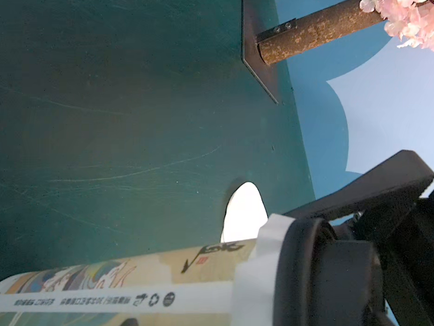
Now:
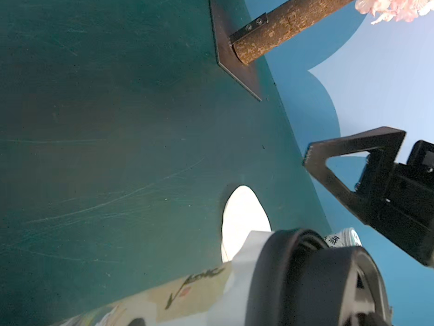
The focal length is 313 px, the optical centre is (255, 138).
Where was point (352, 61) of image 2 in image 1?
[371, 80]
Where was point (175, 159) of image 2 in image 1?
[190, 145]
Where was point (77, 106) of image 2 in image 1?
[109, 79]
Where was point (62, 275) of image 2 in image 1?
[75, 236]
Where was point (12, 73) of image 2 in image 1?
[57, 37]
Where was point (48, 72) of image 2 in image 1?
[88, 42]
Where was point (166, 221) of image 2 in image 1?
[174, 203]
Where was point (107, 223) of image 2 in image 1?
[121, 195]
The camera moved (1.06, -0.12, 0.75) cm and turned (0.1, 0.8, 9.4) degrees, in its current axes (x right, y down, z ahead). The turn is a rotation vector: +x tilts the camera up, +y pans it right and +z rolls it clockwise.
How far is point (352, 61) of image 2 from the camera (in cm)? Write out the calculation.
In image 1: (371, 80)
Lens distortion: small, but non-square pixels can throw off triangulation
Depth by eye: about 67.7 cm
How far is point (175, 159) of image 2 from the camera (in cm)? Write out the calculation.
In image 1: (190, 145)
Lens distortion: small
Without the rotation = (190, 145) rotated by (-0.1, -0.8, -9.4) degrees = (188, 156)
Shift in x = 188 - 175 = 13 px
Pixels from centre = 188 - 255 = -67 px
Depth = (focal length * move right - pixels from centre * move ahead) / shift = (313 * 1.06 - (-67) * 0.75) / 13 = (331.78 - (-50.25)) / 13 = 382.03 / 13 = 29.4 cm
